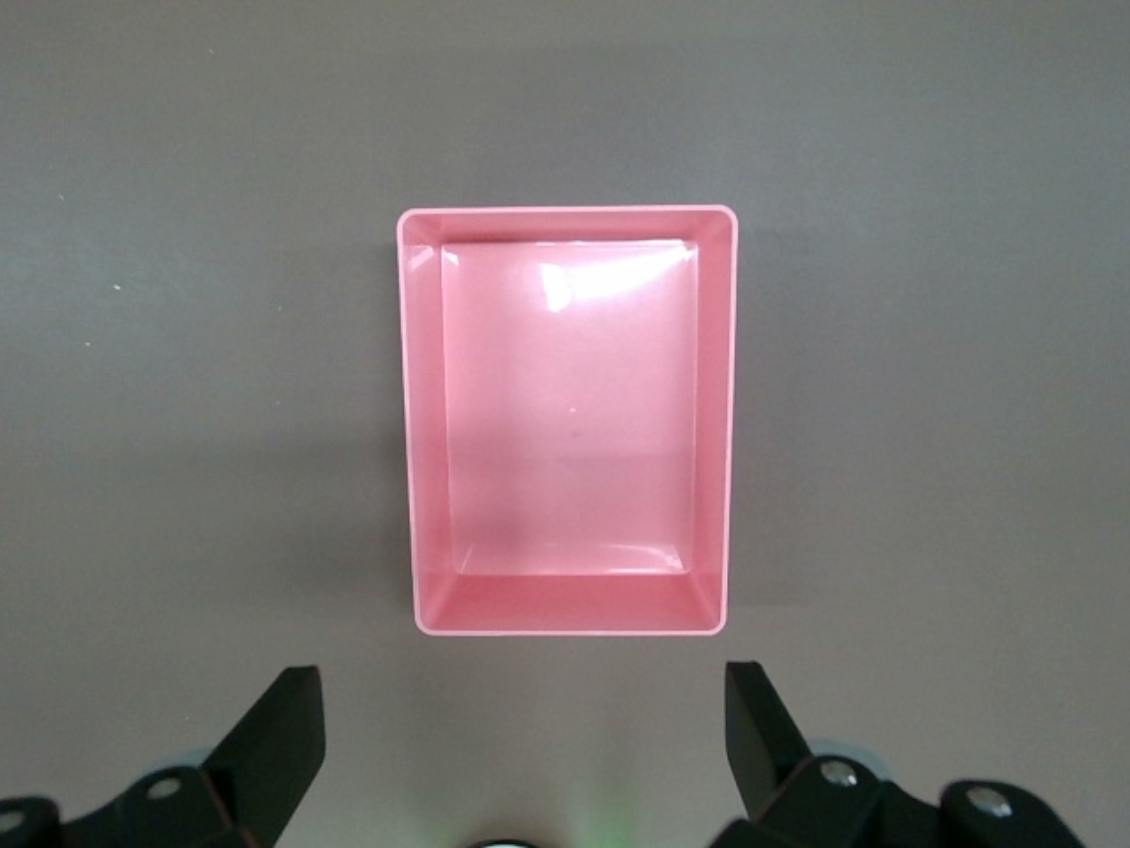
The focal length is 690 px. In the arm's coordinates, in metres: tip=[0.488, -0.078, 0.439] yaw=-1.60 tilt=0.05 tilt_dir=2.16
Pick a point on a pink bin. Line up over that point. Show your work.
Pink bin: at (567, 334)
Where the gripper would land: (573, 420)
Gap right in the image ≈ -0.004 m
Gap up in the image ≈ 0.075 m
Image right, in the arm's axes = (cos(yaw), sin(yaw)) = (cos(-1.60), sin(-1.60)) = (-0.029, -1.000)
Image up, in the arm's axes = (-sin(yaw), cos(yaw)) = (1.000, -0.029)
Move = gap right · image right + gap up · image up = -0.004 · (-0.029, -1.000) + 0.075 · (1.000, -0.029) = (0.075, 0.002) m
Goal = tip + move = (0.488, -0.078) + (0.075, 0.002) = (0.563, -0.076) m
Length of the move = √(0.075² + 0.002²) = 0.075 m
Already lined up (within 0.02 m)? 0.075 ≥ 0.02, so no
